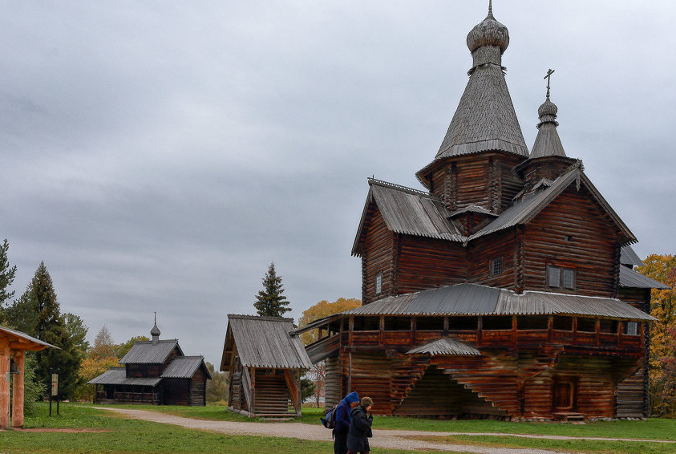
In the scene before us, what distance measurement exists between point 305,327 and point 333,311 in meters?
44.5

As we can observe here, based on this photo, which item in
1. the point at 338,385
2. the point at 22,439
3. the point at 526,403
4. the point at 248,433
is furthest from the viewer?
the point at 338,385

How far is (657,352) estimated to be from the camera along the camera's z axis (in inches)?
1619

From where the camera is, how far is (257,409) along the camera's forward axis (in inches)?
1130

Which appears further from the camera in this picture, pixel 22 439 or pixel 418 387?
pixel 418 387

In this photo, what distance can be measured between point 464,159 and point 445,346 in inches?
583

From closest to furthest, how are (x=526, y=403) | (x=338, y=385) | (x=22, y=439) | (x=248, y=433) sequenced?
(x=22, y=439) < (x=248, y=433) < (x=526, y=403) < (x=338, y=385)

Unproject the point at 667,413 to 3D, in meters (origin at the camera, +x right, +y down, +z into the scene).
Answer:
(23.77, 13.43, 40.82)

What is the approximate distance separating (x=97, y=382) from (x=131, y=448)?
1962 inches

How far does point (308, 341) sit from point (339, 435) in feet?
179

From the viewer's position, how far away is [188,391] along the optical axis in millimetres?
58698

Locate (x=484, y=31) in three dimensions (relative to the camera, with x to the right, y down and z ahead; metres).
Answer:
(10.40, -13.74, 41.85)

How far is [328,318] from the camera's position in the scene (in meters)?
32.2

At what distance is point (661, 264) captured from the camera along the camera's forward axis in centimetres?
4721

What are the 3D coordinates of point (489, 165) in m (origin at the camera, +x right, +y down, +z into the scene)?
(9.61, -3.86, 37.11)

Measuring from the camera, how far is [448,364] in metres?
28.3

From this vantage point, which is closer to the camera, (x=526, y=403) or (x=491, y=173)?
(x=526, y=403)

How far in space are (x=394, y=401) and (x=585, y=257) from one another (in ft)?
43.2

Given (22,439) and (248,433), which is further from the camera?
(248,433)

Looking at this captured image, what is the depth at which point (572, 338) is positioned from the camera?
27.1 meters

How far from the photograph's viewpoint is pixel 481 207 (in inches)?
1434

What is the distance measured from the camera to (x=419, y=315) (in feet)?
95.6

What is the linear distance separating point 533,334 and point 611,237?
9630 millimetres
